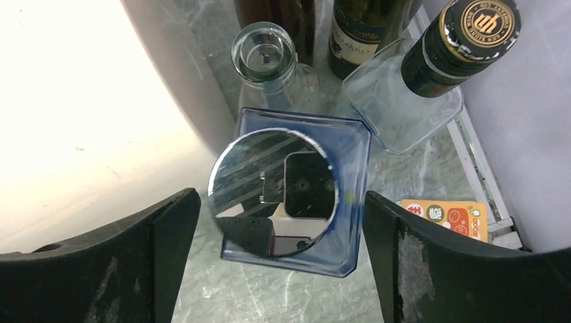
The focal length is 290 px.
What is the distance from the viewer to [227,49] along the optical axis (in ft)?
1.312

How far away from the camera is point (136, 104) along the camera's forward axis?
15.8 centimetres

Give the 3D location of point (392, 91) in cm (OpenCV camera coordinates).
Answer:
(6.1, -4.1, 17.3)

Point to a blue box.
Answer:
(353, 195)

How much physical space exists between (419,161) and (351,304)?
0.661ft

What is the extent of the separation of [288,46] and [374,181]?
279 millimetres

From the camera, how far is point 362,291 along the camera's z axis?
1.208ft

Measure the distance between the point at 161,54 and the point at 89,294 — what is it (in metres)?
0.135

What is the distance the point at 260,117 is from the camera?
136 mm

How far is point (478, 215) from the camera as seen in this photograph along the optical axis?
0.358 meters

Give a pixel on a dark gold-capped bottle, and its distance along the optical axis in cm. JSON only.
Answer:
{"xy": [468, 37], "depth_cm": 10.3}

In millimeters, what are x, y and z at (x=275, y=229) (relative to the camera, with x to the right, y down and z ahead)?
(-6, 26, 109)

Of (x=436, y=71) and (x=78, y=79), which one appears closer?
(x=436, y=71)

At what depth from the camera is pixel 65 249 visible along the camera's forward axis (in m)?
0.073

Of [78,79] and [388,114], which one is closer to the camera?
[78,79]

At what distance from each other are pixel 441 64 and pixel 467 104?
353mm

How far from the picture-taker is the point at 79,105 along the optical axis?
153 millimetres

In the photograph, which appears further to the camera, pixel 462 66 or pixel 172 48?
pixel 172 48

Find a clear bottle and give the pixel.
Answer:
(266, 57)

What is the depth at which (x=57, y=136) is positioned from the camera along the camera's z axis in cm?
15.7
